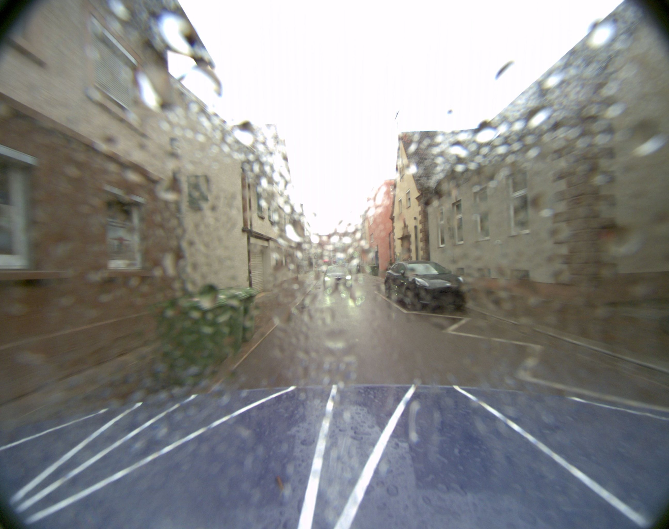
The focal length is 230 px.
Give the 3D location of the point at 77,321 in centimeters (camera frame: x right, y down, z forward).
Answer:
(-382, 80, 348)

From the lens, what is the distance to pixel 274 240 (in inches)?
591

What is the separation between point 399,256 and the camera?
21.9 meters

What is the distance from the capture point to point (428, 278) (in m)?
7.32

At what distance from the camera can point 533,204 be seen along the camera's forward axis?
7.76m

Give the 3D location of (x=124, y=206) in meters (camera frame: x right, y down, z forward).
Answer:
(-3.91, -1.12, 4.35)

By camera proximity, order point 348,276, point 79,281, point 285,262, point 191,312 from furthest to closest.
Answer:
point 285,262 > point 348,276 > point 79,281 > point 191,312

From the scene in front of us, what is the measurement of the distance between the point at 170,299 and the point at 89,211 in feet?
7.76

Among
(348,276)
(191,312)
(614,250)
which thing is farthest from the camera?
(348,276)

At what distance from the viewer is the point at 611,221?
619 cm

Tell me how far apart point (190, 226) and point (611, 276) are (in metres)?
14.2

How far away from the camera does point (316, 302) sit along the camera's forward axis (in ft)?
33.9

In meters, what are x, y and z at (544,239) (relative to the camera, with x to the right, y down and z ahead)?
(6.59, -0.89, 7.42)

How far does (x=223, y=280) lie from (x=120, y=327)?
6.16 metres

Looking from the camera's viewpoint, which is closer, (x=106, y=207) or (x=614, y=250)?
(x=106, y=207)

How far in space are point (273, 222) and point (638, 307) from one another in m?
15.5

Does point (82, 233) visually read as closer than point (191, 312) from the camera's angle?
No

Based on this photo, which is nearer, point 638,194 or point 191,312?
point 191,312

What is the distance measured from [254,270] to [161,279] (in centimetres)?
710

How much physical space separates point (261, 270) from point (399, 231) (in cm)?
1400

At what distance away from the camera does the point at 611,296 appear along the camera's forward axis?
6.26m

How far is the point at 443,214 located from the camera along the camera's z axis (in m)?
13.9

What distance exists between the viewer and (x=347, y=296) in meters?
11.3
